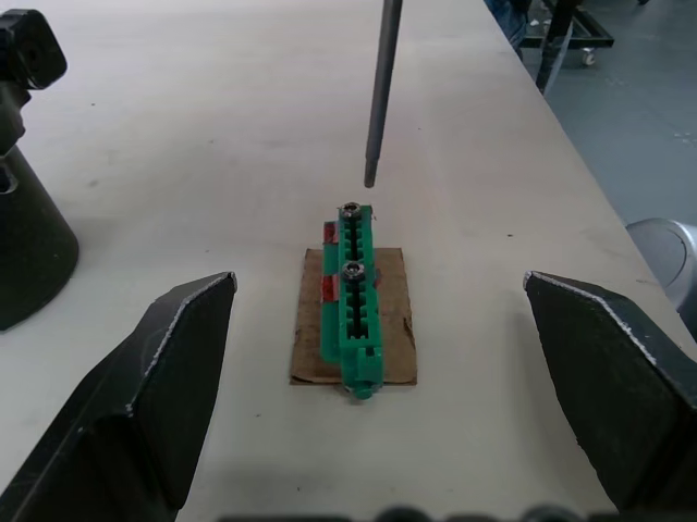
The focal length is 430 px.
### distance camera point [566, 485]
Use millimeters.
It's roughly 78 millimeters from the lens.

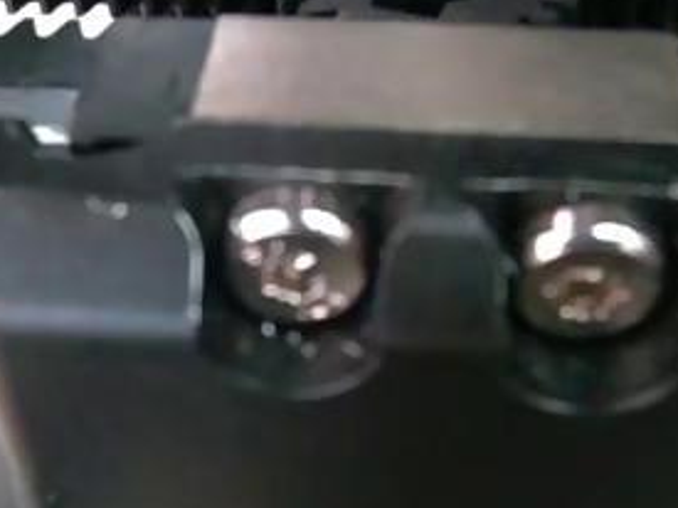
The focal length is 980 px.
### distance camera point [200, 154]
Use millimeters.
It's roughly 52 millimeters from the lens.

